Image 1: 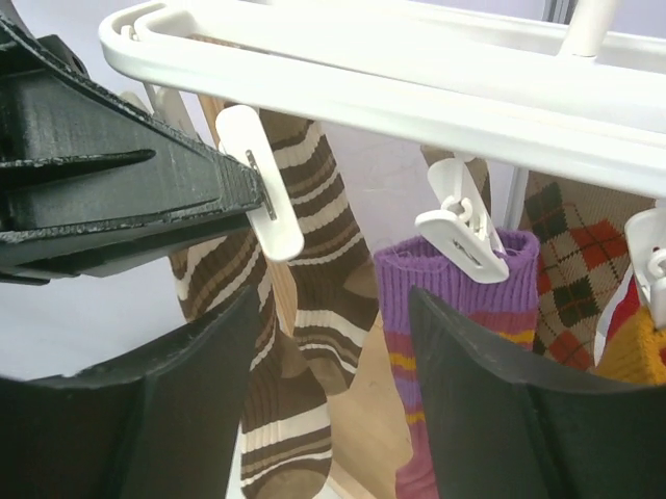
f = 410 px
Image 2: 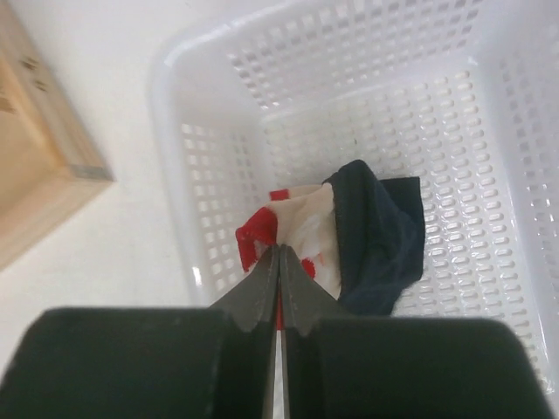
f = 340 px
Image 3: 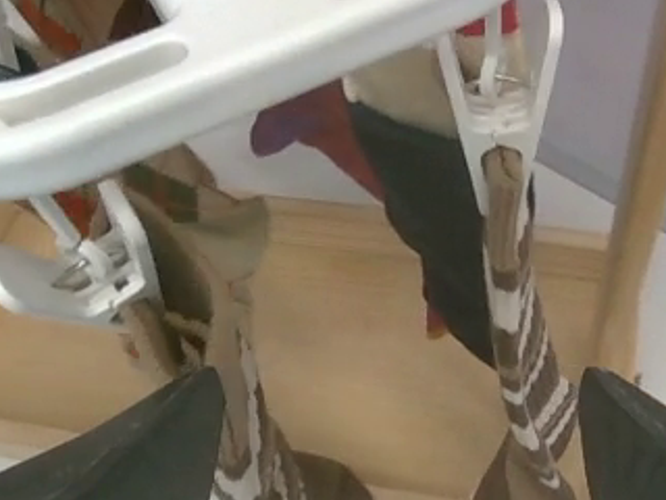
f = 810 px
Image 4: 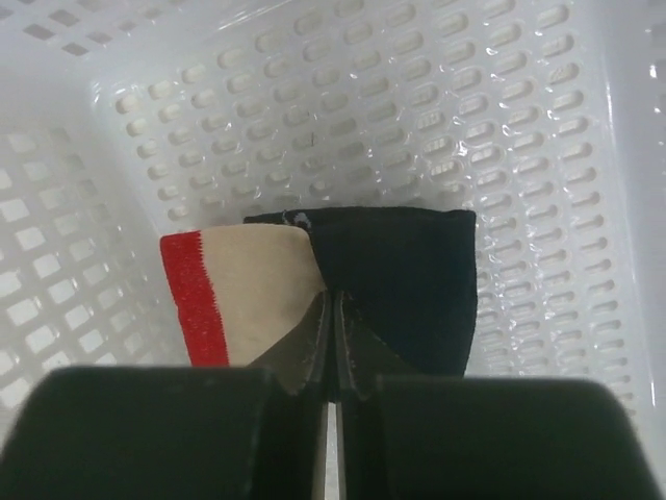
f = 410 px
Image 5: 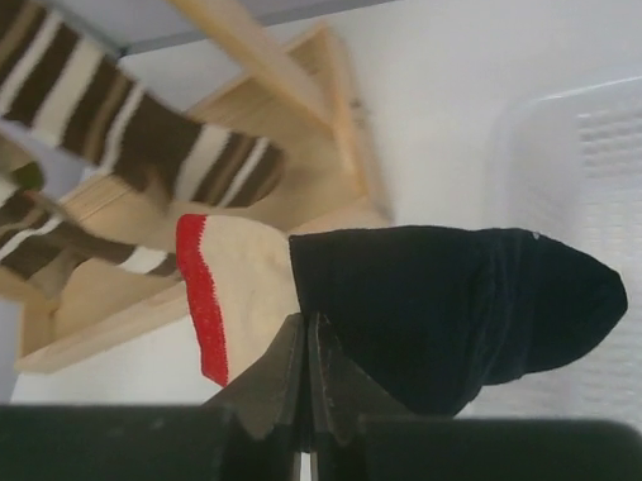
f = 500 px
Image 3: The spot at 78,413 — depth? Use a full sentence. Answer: Relative to the camera, the spot at 78,413 sits at a depth of 64.5 centimetres.
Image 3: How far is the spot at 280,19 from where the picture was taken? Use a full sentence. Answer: Judging by eye, the spot at 280,19 is 13.7 centimetres from the camera.
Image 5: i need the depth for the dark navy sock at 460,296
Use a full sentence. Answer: The range from the camera to the dark navy sock at 460,296 is 16.4 centimetres.
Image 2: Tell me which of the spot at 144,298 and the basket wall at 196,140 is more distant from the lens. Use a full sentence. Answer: Of the spot at 144,298 and the basket wall at 196,140, the one farther from the camera is the spot at 144,298.
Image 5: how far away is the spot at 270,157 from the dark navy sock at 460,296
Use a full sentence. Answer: From the dark navy sock at 460,296 to the spot at 270,157 it is 30.0 centimetres.
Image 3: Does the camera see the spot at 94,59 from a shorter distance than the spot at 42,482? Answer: no
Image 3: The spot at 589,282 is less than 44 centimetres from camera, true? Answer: no
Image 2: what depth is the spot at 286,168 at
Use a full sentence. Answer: The z-distance from the camera to the spot at 286,168 is 29.6 centimetres.
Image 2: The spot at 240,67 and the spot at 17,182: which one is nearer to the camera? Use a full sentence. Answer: Looking at the spot at 240,67 and the spot at 17,182, the camera sits closer to the spot at 240,67.
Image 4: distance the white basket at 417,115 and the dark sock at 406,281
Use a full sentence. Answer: The real-world distance between the white basket at 417,115 and the dark sock at 406,281 is approximately 6.2 centimetres.
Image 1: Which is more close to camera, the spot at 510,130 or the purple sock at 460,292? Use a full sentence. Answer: The nearer to the camera, of the spot at 510,130 and the purple sock at 460,292, is the spot at 510,130.
